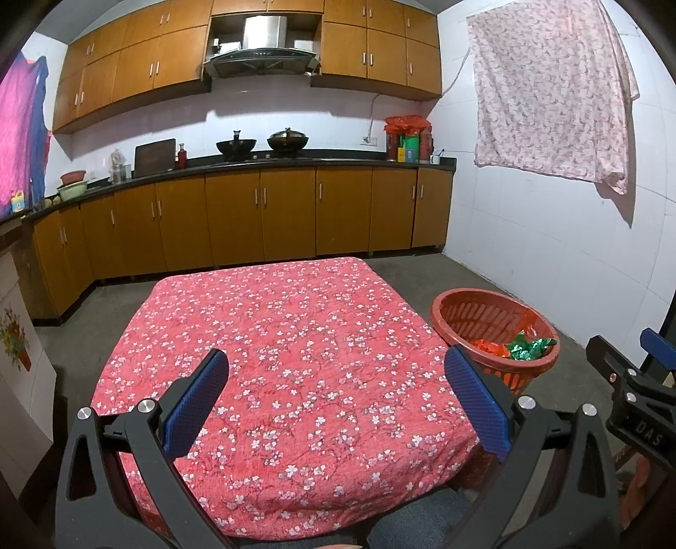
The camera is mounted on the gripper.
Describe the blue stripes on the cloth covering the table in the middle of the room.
The cloth has no blue stripes; it is red or pink with a pattern of white flowers.

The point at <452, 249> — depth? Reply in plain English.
The camera is 6.9 ft from the point at <452, 249>.

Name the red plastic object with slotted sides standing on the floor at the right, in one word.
Basket

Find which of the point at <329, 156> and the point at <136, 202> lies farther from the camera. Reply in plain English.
The point at <329, 156> is further.

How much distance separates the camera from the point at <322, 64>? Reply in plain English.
Approximately 4.9 ft.

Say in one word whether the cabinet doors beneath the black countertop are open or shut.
Shut

